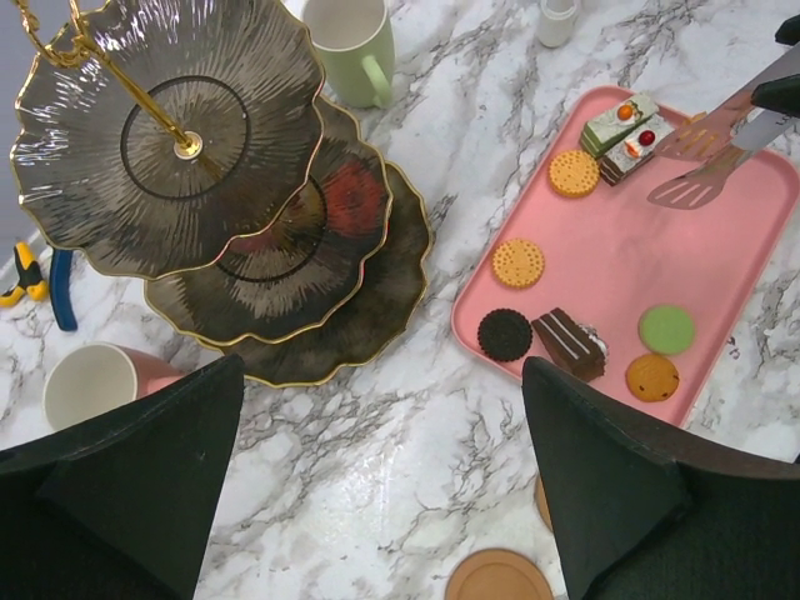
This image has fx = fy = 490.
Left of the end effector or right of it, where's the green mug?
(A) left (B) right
(A) left
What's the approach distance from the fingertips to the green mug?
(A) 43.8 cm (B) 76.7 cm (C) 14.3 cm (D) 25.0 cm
(A) 43.8 cm
